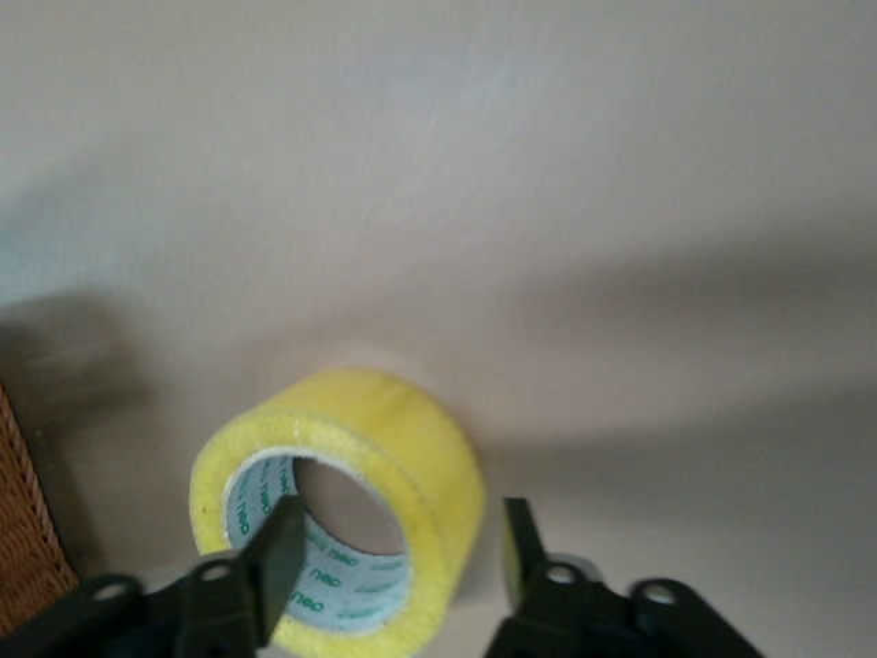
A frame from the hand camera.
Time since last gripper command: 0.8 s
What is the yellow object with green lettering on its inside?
A roll of tape
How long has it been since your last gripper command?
0.8 seconds
How much more must the gripper move forward for its fingers to be level with the tape seen at <351, 514>? Give it in millimetres. Digits only.
77
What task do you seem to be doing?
I seem to be picking up or putting down a roll of tape.
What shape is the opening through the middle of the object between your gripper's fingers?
Round
